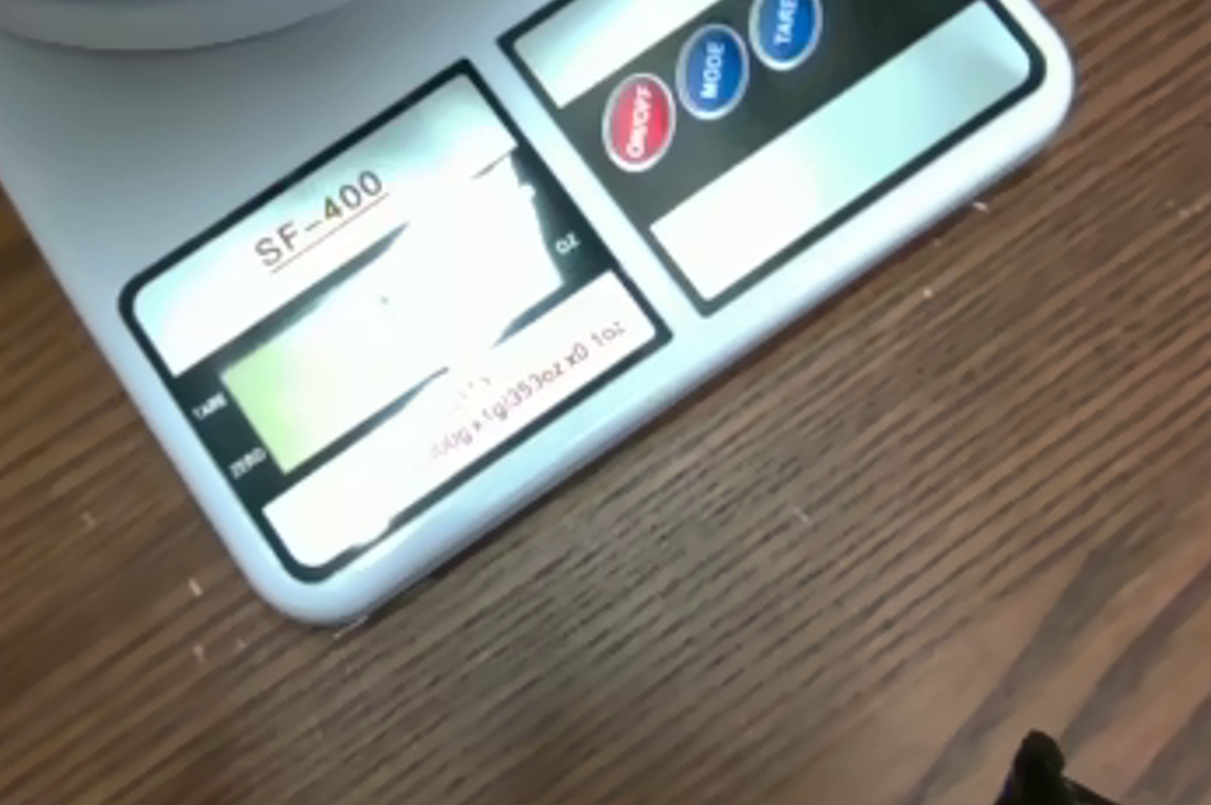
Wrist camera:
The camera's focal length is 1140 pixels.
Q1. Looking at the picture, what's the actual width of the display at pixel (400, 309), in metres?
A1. Something like 0.067 m.

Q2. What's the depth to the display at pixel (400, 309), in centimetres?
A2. 17.6 cm or so.

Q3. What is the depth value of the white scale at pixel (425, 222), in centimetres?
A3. It's about 17.7 cm away.

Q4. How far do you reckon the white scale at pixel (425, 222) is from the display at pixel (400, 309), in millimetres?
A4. They're about 14 mm apart.

